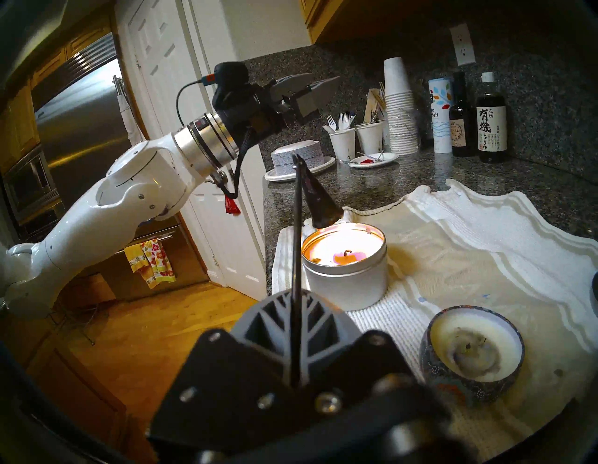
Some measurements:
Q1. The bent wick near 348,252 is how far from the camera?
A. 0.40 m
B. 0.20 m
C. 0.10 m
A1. B.

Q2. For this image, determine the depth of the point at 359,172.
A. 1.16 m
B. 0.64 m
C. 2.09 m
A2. B.

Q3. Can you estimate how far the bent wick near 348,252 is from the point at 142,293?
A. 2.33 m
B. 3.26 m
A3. A.

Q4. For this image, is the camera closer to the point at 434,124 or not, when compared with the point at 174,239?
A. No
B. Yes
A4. B.

